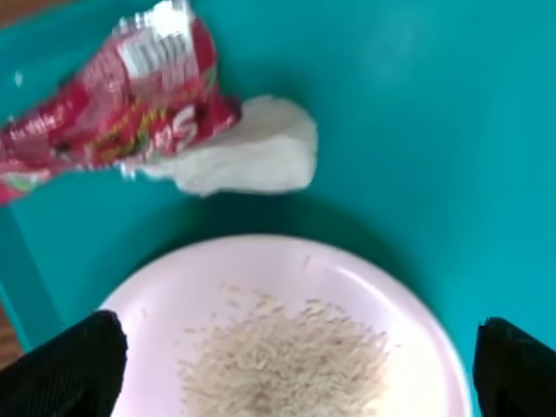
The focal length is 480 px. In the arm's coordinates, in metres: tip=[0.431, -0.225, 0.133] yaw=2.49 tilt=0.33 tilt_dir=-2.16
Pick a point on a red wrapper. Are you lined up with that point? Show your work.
Red wrapper: pixel (139, 108)
Spot straight below the gripper: (306, 204)
Error right in the picture ≈ -0.068 m
Error up in the picture ≈ 0.044 m
Picture right, in the arm's axes = (cos(yaw), sin(yaw)) = (cos(2.49), sin(2.49)) = (-0.795, 0.606)
Picture up, in the arm's axes = (-sin(yaw), cos(yaw)) = (-0.606, -0.795)
Move = error right * picture right + error up * picture up = -0.068 * (-0.795, 0.606) + 0.044 * (-0.606, -0.795) = (0.027, -0.076) m
New position = tip + move = (0.431, -0.225) + (0.027, -0.076) = (0.458, -0.301) m
Length of the move = sqrt(0.027^2 + (-0.076)^2) = 0.081 m
Lined up (within 0.02 m)? 0.081 >= 0.02, so no
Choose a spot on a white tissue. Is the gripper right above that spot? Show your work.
White tissue: pixel (257, 159)
Spot straight below the gripper: (306, 204)
Error right in the picture ≈ -0.019 m
Error up in the picture ≈ 0.025 m
Picture right, in the arm's axes = (cos(yaw), sin(yaw)) = (cos(2.49), sin(2.49)) = (-0.795, 0.606)
Picture up, in the arm's axes = (-sin(yaw), cos(yaw)) = (-0.606, -0.795)
Move = error right * picture right + error up * picture up = -0.019 * (-0.795, 0.606) + 0.025 * (-0.606, -0.795) = (0.000, -0.031) m
New position = tip + move = (0.431, -0.225) + (0.000, -0.031) = (0.431, -0.256) m
Length of the move = sqrt(0.000^2 + (-0.031)^2) = 0.031 m
Lined up (within 0.02 m)? 0.031 >= 0.02, so no
